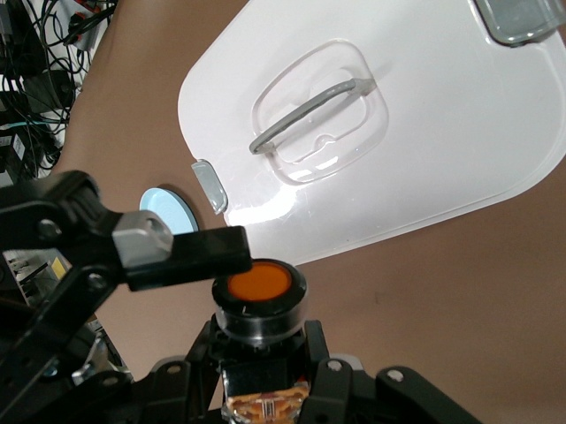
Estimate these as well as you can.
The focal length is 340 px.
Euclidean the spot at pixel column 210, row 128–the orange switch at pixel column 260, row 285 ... 27.2 centimetres.
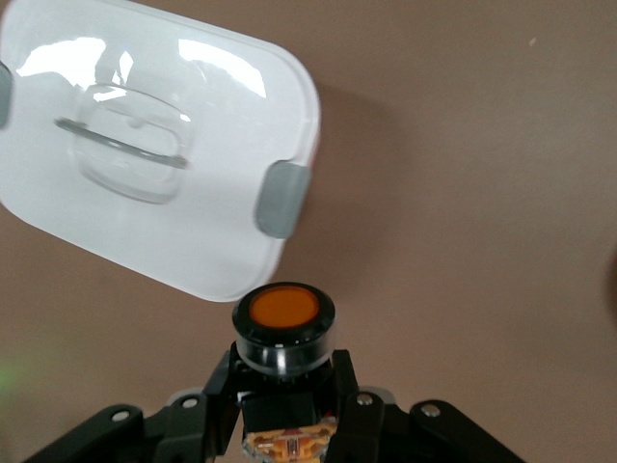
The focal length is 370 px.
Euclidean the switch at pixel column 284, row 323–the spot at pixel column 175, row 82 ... 28.4 centimetres.
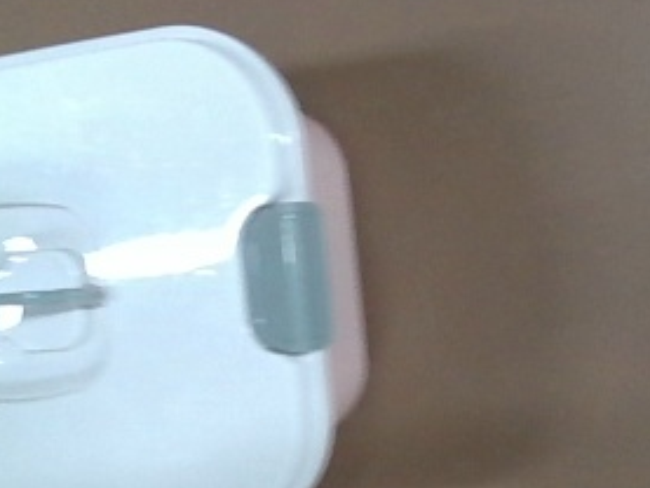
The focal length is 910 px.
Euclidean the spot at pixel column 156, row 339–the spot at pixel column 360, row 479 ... 18.7 centimetres.
